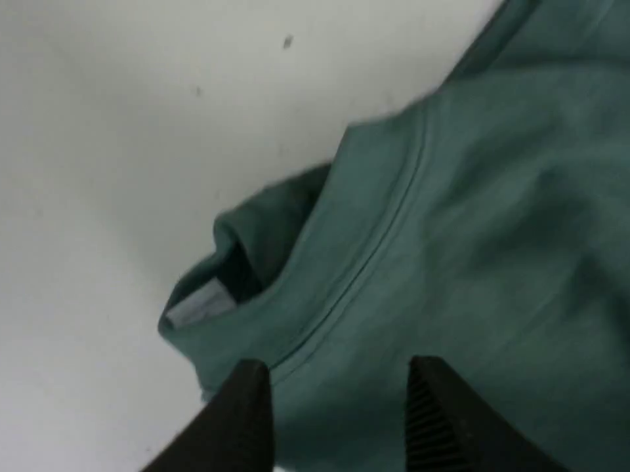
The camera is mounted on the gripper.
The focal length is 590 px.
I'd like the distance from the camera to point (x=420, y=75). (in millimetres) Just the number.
248
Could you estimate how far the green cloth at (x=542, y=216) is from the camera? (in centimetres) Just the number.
20.6
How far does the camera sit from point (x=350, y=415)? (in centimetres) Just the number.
22.2
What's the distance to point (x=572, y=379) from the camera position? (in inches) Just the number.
7.8
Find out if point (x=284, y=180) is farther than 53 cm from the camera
no
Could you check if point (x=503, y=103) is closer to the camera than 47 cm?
yes
